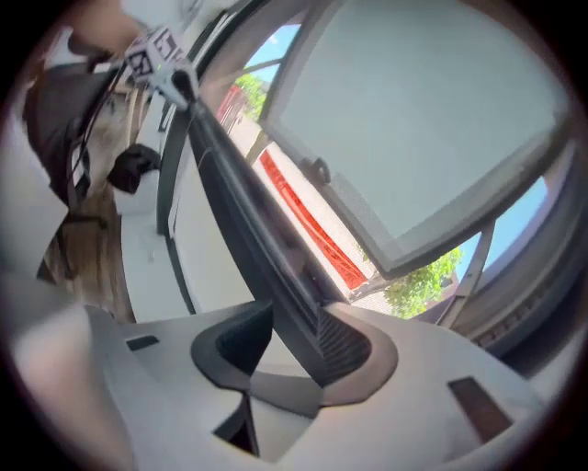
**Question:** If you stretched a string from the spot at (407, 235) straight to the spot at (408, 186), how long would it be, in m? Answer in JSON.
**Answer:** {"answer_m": 0.126}

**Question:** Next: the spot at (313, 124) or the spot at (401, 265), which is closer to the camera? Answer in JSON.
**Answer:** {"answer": "spot at (401, 265)"}

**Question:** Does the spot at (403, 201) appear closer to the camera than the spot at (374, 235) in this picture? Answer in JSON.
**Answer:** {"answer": true}

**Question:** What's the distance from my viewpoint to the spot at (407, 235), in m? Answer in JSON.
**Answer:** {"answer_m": 0.301}

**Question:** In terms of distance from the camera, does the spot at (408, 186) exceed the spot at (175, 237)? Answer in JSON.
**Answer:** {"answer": false}

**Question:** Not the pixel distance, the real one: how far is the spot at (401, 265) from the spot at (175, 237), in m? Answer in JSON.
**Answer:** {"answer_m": 1.164}

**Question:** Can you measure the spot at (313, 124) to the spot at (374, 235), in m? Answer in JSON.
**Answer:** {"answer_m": 0.406}

